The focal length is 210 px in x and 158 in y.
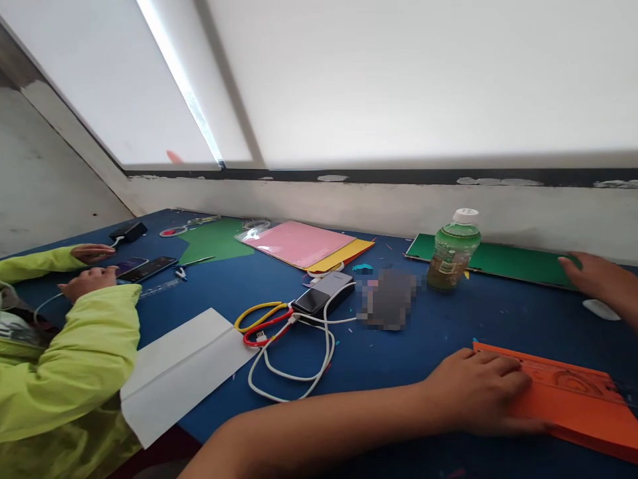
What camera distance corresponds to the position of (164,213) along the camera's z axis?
121.9 cm

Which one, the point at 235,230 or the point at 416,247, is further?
the point at 235,230

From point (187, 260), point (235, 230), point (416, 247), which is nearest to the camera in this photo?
point (416, 247)

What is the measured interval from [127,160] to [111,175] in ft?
0.739

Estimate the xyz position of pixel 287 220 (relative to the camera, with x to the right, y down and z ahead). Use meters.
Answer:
(-0.123, -0.098, 0.861)

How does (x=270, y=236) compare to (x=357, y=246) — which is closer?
(x=357, y=246)

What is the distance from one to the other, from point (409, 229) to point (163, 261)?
0.747 metres

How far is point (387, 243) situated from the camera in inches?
23.56

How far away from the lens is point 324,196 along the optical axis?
685mm

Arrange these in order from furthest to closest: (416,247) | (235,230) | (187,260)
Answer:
(235,230) > (187,260) > (416,247)

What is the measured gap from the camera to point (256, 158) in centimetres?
73.9

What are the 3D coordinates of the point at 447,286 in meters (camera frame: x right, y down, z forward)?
(0.251, 0.120, 0.389)

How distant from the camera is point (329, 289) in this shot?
0.393 metres

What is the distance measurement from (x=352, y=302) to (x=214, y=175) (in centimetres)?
87.1

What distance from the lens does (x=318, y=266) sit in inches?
20.32

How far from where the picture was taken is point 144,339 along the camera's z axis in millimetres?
398

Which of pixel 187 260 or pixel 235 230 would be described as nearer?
pixel 187 260

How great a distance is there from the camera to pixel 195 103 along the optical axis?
686 millimetres

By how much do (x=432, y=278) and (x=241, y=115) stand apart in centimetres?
78.2

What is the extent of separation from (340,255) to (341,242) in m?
0.087

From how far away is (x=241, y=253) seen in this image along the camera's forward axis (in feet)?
2.128

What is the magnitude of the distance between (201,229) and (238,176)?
12.43 inches

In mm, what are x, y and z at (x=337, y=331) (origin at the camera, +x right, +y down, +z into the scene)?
(33, 211, 358)
